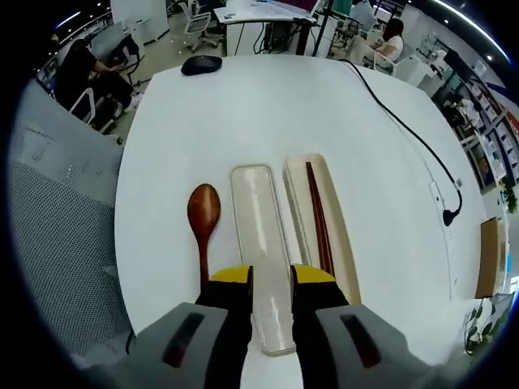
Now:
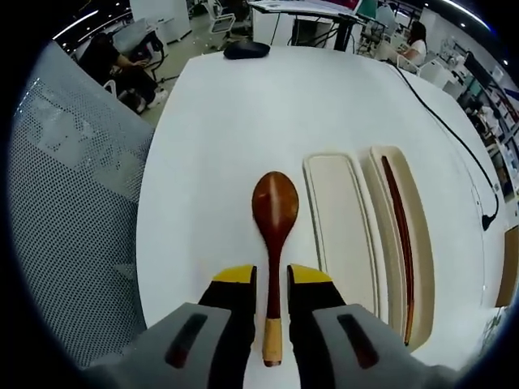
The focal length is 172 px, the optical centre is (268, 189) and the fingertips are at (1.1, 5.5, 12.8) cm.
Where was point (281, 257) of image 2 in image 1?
[207, 256]
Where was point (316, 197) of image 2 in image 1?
[236, 204]
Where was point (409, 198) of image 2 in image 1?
[331, 201]
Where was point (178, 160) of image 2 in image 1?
[140, 172]
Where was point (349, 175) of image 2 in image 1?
[268, 183]
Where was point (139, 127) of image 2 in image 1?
[110, 143]
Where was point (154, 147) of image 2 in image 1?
[123, 162]
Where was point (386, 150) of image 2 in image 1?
[310, 157]
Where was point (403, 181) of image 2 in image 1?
[325, 185]
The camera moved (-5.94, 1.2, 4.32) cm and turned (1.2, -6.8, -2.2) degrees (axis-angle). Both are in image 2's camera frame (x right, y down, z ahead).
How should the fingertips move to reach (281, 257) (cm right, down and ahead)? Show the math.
Same point in image 1: (207, 256)
Lens distortion: too large to triangulate
Estimated depth ~ 13.4 cm
Right of the camera ~ 1.1 cm
Down from the camera ~ 5.6 cm
Offset = (right, down, depth) - fingertips = (1.1, 5.6, 13.4) - (1.1, 5.5, 12.8) = (0.0, 0.1, 0.6) cm
Between the fingers? maybe
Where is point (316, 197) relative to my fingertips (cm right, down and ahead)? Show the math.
Same point in image 1: (236, 204)
Lens distortion: small
Without the rotation = (236, 204) rotated by (-1.2, 6.8, 2.2) degrees = (256, 207)
Shift in x = 256 - 316 = -60 px
Pixels from centre = 256 - 268 = -12 px
Depth = (focal length * move right - pixels from centre * move ahead) / shift = (172 * (-5.94) - (-12) * 4.32) / (-60) = (-1021.68 - (-51.84)) / (-60) = -969.84 / (-60) = 16.2 cm
Right of the camera ~ 4.7 cm
Down from the camera ~ 0.7 cm
Offset = (right, down, depth) - fingertips = (4.7, 0.7, 16.2) - (1.1, 5.5, 12.8) = (3.6, -4.8, 3.4) cm
Between the fingers? no
